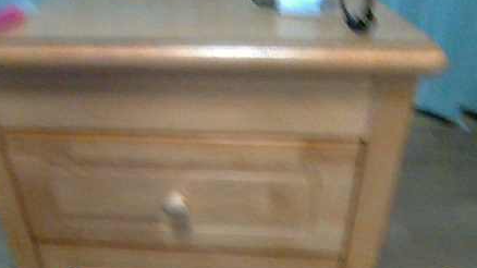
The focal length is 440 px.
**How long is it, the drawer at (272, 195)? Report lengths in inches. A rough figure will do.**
15 inches

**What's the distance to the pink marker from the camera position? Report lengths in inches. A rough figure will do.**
18 inches

